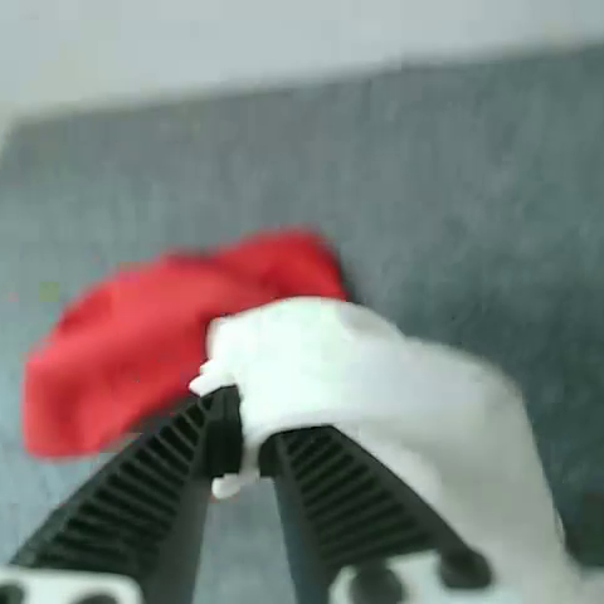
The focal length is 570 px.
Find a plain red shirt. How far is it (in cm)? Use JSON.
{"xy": [149, 332], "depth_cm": 28.9}
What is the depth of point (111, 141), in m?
0.496
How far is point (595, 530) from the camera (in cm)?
25.9
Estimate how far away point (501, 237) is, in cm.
33.6
